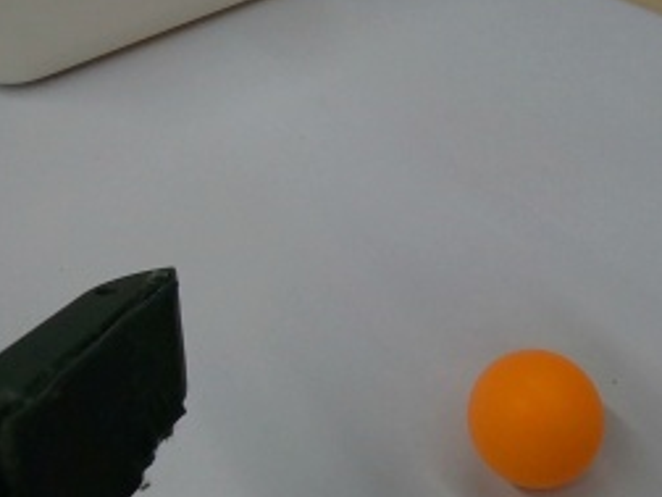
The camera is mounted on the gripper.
The ball @ <534, 416> less wide than 5.5 cm?
Answer:
yes
